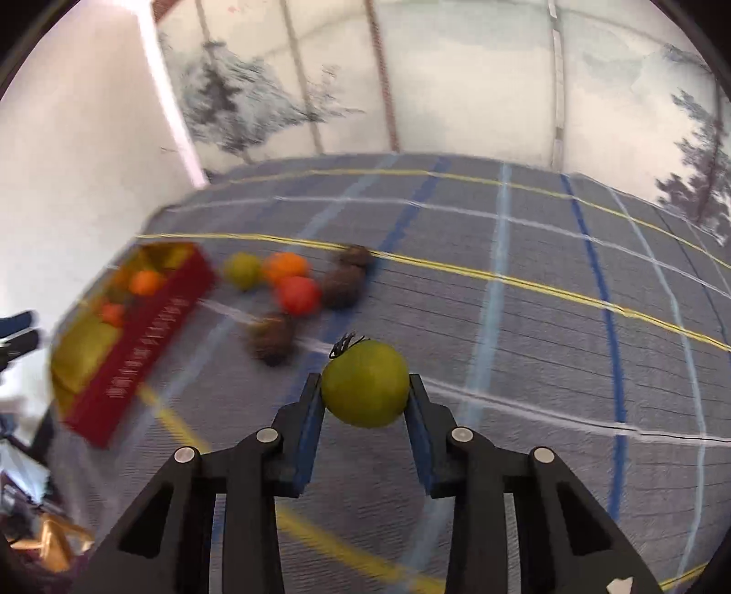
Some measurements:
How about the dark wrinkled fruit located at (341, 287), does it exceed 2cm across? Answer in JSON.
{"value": true}
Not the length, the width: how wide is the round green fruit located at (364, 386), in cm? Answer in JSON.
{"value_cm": 3.4}
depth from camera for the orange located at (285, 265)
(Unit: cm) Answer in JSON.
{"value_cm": 22.9}
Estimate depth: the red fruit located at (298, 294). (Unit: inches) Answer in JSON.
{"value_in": 8.0}
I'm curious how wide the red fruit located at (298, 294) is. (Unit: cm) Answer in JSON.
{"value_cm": 3.3}
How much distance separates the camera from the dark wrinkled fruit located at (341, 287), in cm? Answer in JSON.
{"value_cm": 20.4}
